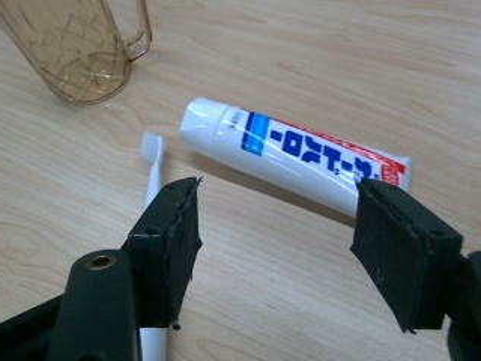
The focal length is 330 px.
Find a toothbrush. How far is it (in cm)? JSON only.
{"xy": [152, 336], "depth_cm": 16.7}
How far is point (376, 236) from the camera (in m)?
0.089
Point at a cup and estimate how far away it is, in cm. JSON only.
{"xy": [65, 33], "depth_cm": 22.7}
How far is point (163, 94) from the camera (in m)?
0.280
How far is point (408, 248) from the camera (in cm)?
7.5
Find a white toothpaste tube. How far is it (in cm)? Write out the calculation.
Pixel: (316, 164)
Edges: (285, 187), (302, 128)
Size in pixels = √((302 - 285)² + (187 - 128)²) = 61 px
Physical size ≈ 4.0 cm
Distance = focal length · physical size / size in pixels = 330 · 4.0 / 61 = 21.6 cm
